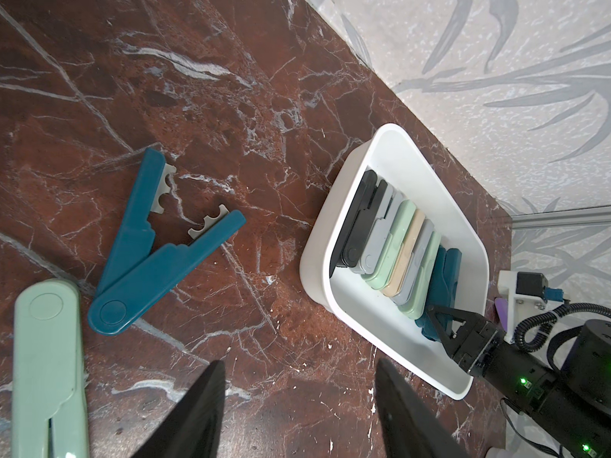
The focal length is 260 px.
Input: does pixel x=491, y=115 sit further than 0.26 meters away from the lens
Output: Yes
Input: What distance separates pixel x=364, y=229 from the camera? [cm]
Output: 35 centimeters
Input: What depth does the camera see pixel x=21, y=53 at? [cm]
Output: 19 centimeters
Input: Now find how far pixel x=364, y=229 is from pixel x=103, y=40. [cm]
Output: 33 centimeters
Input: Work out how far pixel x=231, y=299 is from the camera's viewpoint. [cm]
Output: 27 centimeters
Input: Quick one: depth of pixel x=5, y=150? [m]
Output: 0.18 meters
